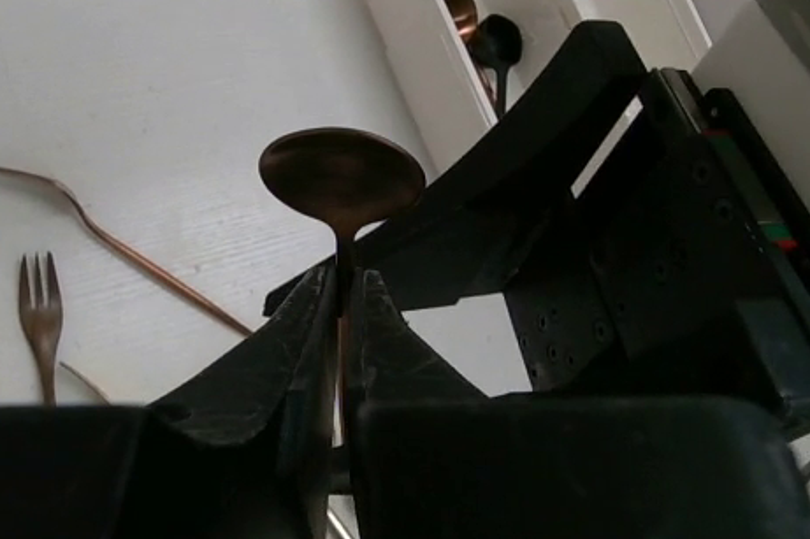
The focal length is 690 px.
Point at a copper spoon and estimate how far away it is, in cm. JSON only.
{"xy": [136, 258], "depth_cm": 44.6}
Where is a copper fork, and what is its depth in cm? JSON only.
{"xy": [41, 304], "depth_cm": 41.5}
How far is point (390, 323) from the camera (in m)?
0.107
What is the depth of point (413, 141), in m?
0.568
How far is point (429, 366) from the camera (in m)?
0.090
